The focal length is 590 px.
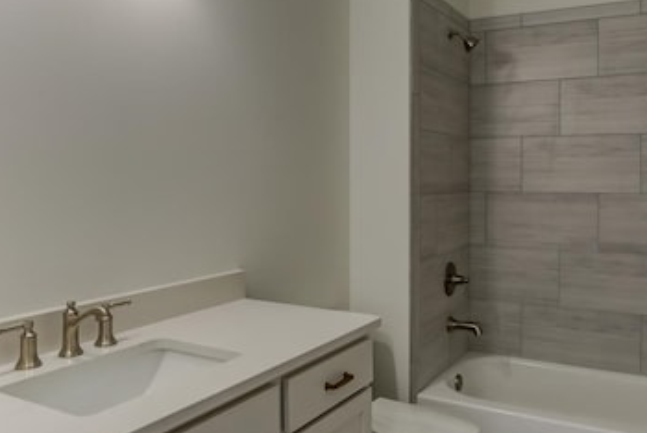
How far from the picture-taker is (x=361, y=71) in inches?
101

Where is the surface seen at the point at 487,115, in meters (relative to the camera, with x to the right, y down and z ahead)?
(0.87, -0.53, 3.00)

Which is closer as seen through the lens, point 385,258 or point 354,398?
point 354,398

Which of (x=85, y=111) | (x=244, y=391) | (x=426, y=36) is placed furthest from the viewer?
(x=426, y=36)

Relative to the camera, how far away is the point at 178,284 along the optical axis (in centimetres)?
183

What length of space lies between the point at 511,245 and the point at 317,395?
178 cm

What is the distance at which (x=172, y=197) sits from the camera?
5.96ft

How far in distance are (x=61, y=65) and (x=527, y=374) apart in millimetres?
2488

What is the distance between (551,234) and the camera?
289 centimetres

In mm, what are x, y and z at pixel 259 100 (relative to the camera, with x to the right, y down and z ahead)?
(-222, -416, 2103)

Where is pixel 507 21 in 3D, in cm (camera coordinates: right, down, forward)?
(97, -102, 290)

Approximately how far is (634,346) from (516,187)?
933 millimetres

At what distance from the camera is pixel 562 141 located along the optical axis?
2.81 meters

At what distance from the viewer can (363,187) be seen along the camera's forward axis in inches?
103

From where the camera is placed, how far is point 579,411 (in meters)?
2.83

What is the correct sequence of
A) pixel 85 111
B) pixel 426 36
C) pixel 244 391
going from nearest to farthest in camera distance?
pixel 244 391 → pixel 85 111 → pixel 426 36

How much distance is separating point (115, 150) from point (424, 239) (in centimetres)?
143

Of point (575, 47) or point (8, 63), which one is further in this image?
point (575, 47)

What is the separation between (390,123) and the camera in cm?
249

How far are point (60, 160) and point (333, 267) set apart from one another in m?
1.30

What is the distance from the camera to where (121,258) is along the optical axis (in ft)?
5.53

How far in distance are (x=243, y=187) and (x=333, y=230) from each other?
0.61 meters

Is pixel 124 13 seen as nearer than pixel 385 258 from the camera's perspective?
Yes
